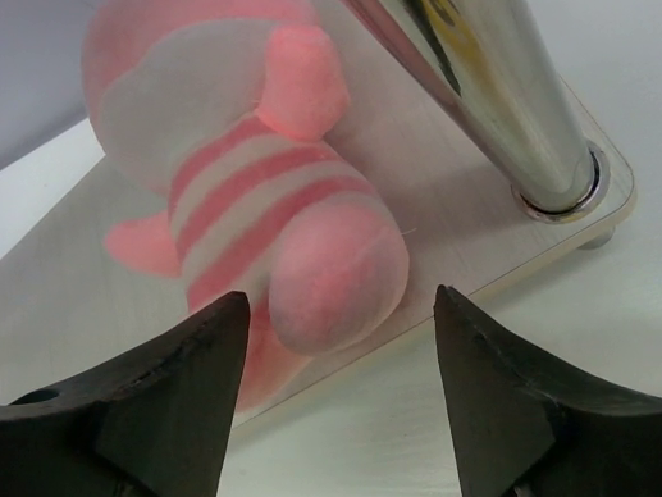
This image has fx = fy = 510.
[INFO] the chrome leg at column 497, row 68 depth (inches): 3.6
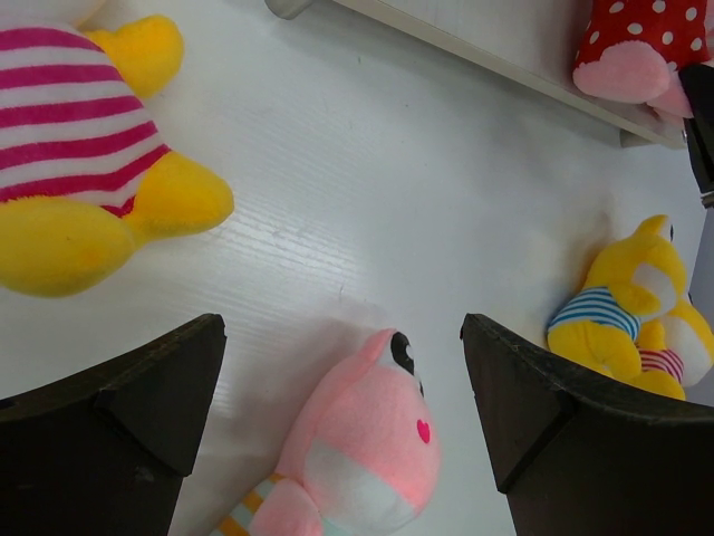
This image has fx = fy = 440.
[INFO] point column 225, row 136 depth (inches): 9.6
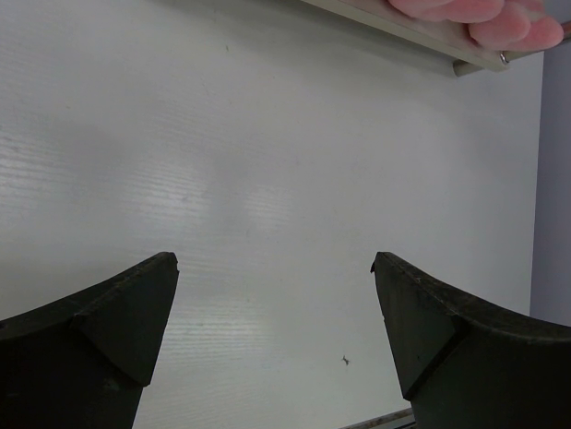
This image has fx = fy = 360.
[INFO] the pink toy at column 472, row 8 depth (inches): 11.8
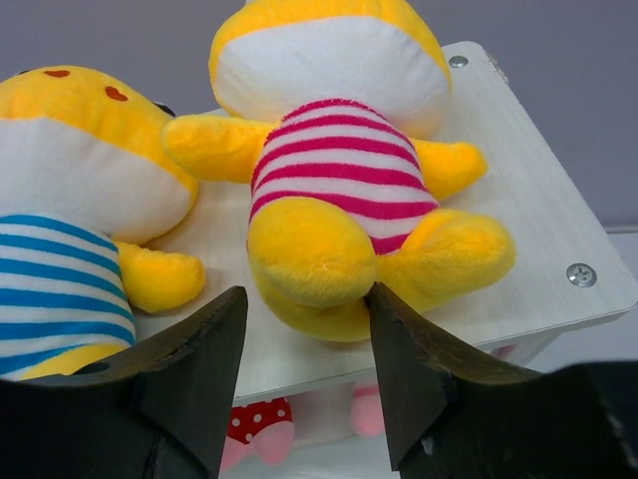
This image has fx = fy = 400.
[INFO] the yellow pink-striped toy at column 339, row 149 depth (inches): 6.0
